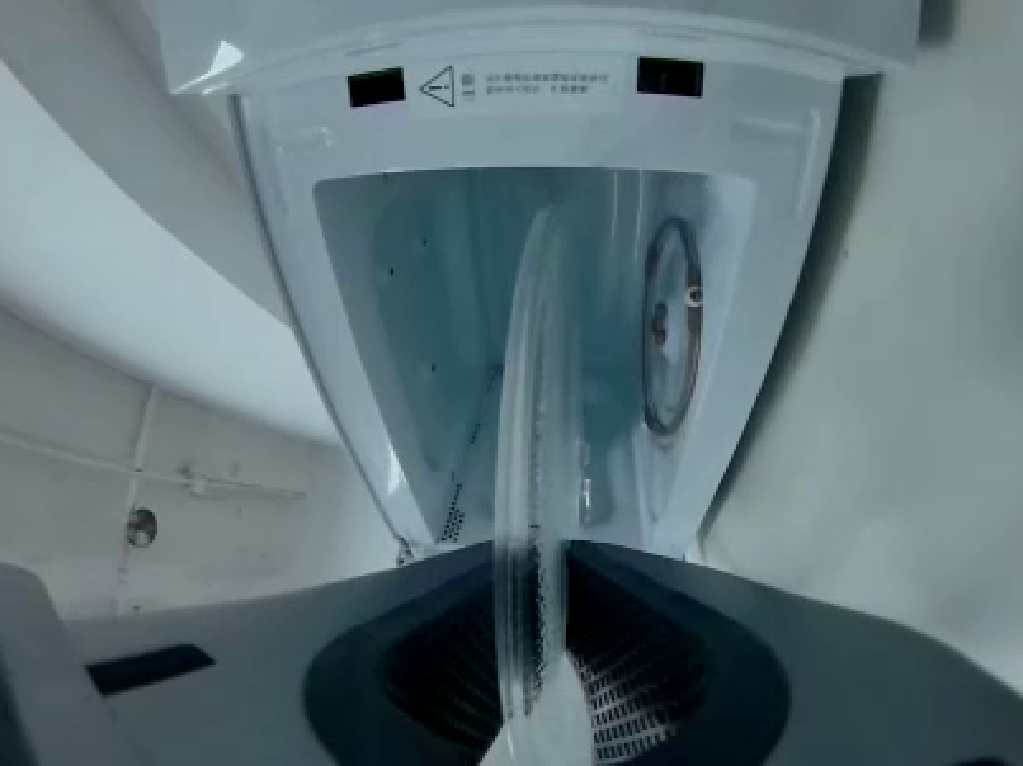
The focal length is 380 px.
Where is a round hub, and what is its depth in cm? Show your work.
Pixel: (668, 328)
Edges: (669, 435), (676, 219)
Size in pixels = sqrt((676 - 669)**2 + (435 - 219)**2) = 216 px
Actual size ~ 16.0 cm
Distance from the camera = focal length * actual size / size in pixels = 380 * 16.0 / 216 = 28.1 cm
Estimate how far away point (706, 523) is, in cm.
28.9
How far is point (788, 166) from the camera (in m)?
0.12
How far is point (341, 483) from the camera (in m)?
2.82
